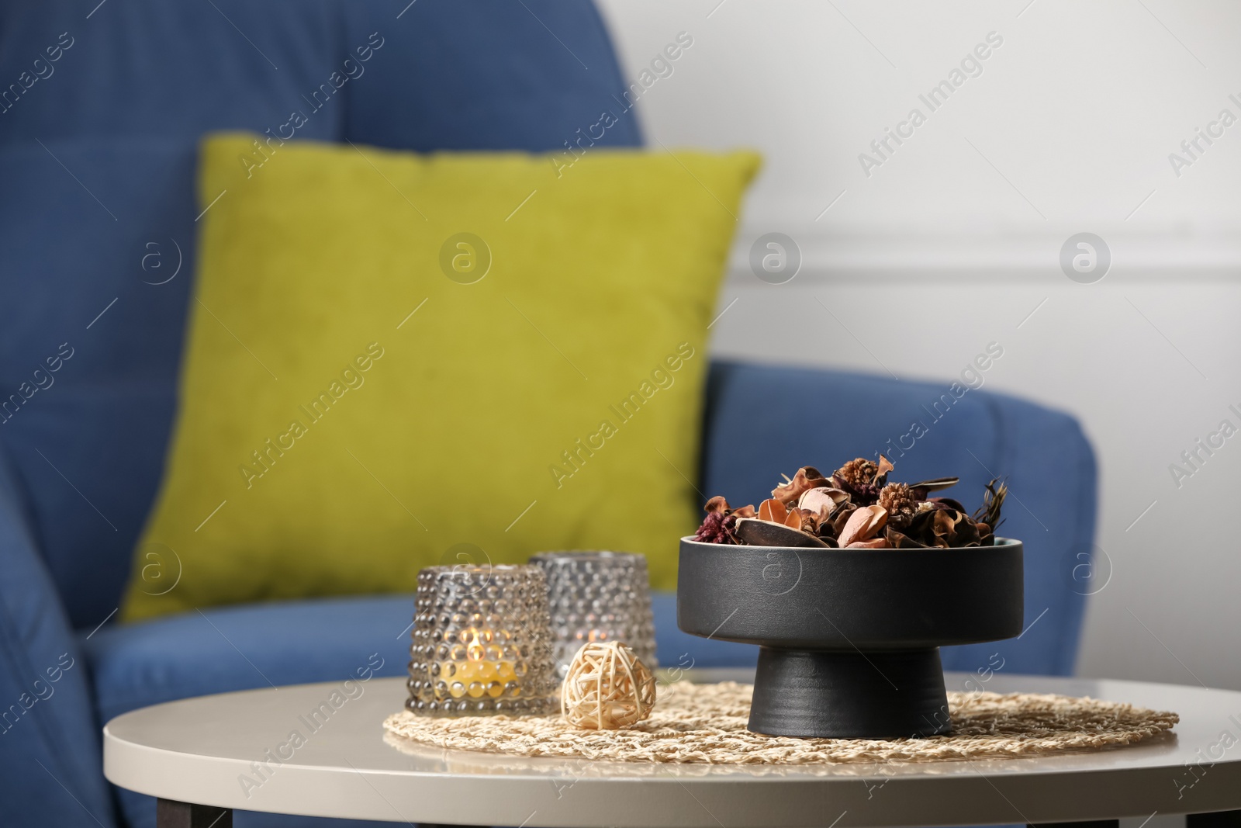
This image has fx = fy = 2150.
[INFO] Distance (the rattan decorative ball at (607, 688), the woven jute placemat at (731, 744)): 7cm
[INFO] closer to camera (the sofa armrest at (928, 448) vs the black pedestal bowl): the black pedestal bowl
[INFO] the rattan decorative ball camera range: 101cm
